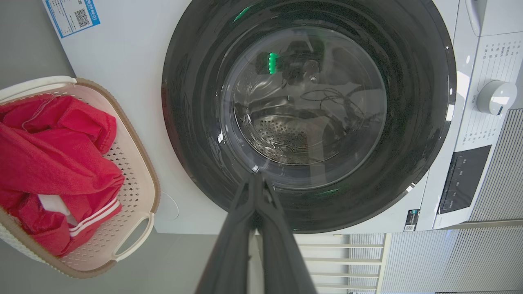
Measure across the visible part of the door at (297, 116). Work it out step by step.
Physical size: about 44.2 cm
Edges: (164, 116), (452, 116)
Size in the image = 452 - 164 = 288 px
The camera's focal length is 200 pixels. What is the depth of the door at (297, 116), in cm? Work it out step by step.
Depth = focal length * physical size / size in the image = 200 * 44.2 / 288 = 30.7 cm
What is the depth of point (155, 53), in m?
0.321
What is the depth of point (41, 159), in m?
0.238
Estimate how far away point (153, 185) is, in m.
0.416
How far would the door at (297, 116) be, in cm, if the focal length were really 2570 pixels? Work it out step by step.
Depth = focal length * physical size / size in the image = 2570 * 44.2 / 288 = 394.4 cm
